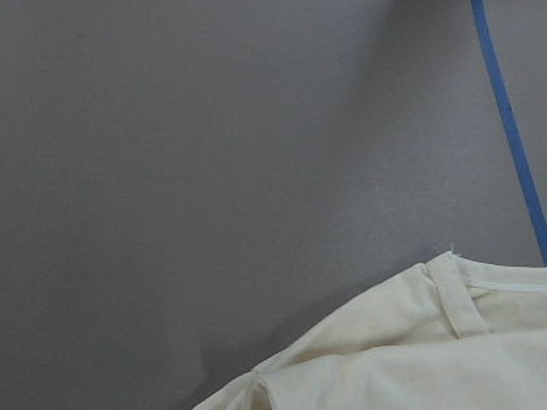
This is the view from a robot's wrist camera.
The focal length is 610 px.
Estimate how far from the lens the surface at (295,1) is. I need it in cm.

Roughly 42.3cm from the viewpoint.

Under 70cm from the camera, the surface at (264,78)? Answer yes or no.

Yes

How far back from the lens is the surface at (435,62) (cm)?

It's roughly 42.0cm from the lens.

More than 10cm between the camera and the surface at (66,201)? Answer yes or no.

Yes

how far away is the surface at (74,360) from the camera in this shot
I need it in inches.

Looks like 11.8in.

